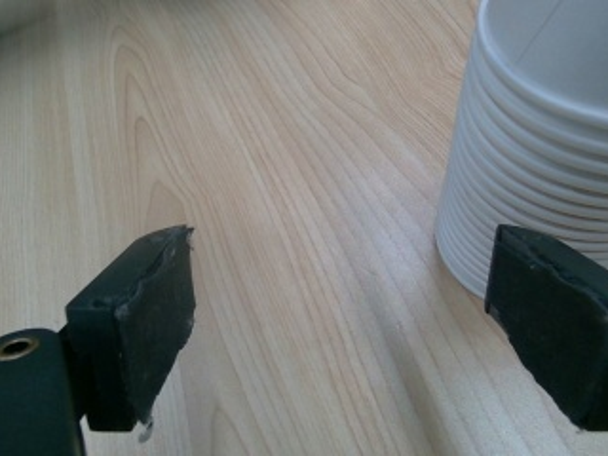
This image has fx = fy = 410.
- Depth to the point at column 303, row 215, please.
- 8 inches.
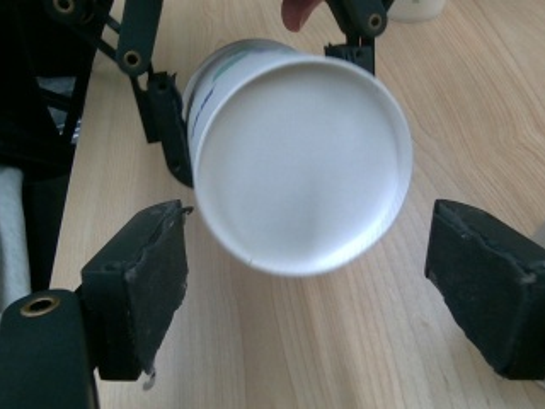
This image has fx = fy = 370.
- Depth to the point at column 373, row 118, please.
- 4 inches.
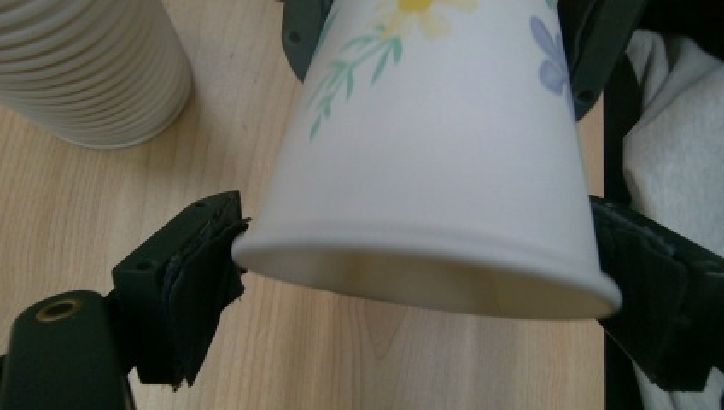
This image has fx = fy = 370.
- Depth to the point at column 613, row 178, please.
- 9 inches.
